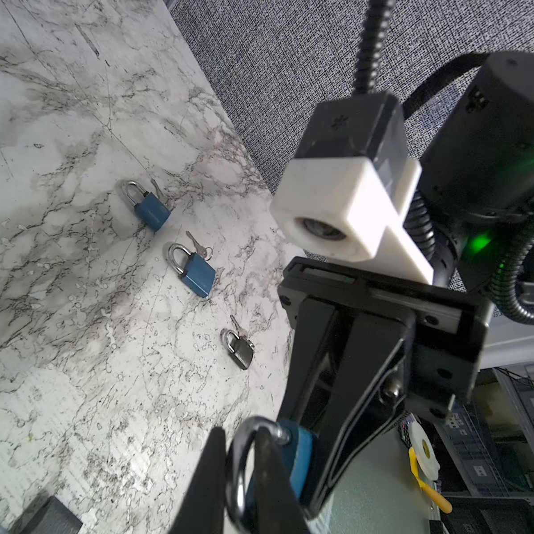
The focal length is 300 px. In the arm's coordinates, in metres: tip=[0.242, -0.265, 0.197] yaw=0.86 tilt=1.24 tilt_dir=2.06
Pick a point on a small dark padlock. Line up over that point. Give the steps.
Small dark padlock: pixel (240, 347)
Going straight down, the gripper lands at: (235, 446)
Gap right in the picture ≈ 0.202 m
Gap up in the picture ≈ 0.138 m
Picture right, in the arm's axes = (cos(yaw), sin(yaw)) = (cos(0.86), sin(0.86)) = (0.652, 0.758)
Picture up, in the arm's axes = (-sin(yaw), cos(yaw)) = (-0.758, 0.652)
Move = gap right × picture right + gap up × picture up = 0.202 × (0.652, 0.758) + 0.138 × (-0.758, 0.652) = (0.027, 0.243) m
Goal = tip + move = (0.242, -0.265) + (0.027, 0.243) = (0.269, -0.022) m
Length of the move = √(0.027² + 0.243²) = 0.244 m
Lined up before the move (within 0.02 m)? 0.244 ≥ 0.02, so no
